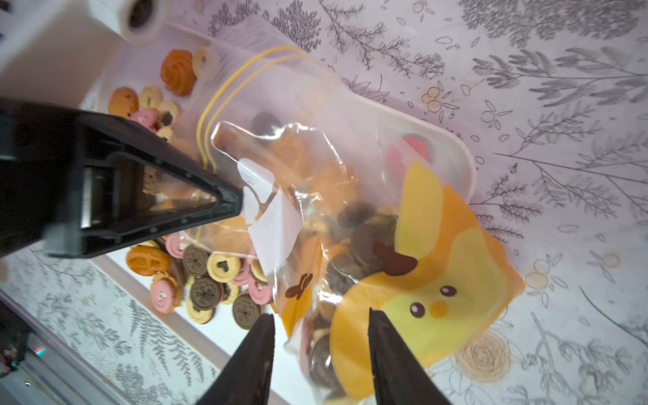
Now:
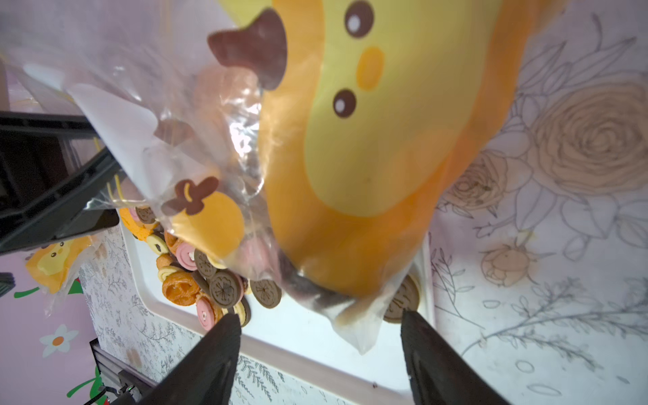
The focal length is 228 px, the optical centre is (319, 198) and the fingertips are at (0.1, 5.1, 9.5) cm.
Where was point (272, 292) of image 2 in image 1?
[252, 319]
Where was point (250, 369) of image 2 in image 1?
[180, 354]
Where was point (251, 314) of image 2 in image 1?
[214, 317]
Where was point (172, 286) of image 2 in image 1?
[142, 258]
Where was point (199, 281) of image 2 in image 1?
[177, 268]
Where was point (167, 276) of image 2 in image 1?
[141, 247]
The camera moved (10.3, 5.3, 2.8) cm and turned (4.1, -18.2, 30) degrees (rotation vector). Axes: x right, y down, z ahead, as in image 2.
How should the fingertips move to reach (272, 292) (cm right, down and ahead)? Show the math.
In image 1: (252, 319)
Lens distortion: small
With the camera's turn undone = (252, 319) rotated by (-4.1, 18.2, -30) degrees = (398, 340)
Shift in x = 398 - 272 = 126 px
Pixels from centre = 398 - 319 = 79 px
Depth = (focal length * move right - pixels from centre * move ahead) / shift = (228 * 10.3 - 79 * 2.8) / 126 = (2348.4 - 221.2) / 126 = 2127.2 / 126 = 16.9 cm
Right of the camera ≈ -3.5 cm
Down from the camera ≈ 6.5 cm
Offset = (right, down, depth) - fingertips = (-3.5, 6.5, 16.9) - (0.1, 5.1, 9.5) = (-3.6, 1.4, 7.4) cm
Between the fingers? no
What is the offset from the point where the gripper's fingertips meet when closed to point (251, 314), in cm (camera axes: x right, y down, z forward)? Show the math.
In image 1: (214, 317)
Lens distortion: small
With the camera's turn undone = (214, 317) rotated by (-4.1, 18.2, -30) degrees = (362, 350)
Shift in x = 362 - 251 = 111 px
Pixels from centre = 362 - 319 = 43 px
Depth = (focal length * move right - pixels from centre * move ahead) / shift = (228 * 10.3 - 43 * 2.8) / 111 = (2348.4 - 120.4) / 111 = 2228 / 111 = 20.1 cm
Right of the camera ≈ -6.0 cm
Down from the camera ≈ 9.6 cm
Offset = (right, down, depth) - fingertips = (-6.0, 9.6, 20.1) - (0.1, 5.1, 9.5) = (-6.1, 4.5, 10.6) cm
Between the fingers? no
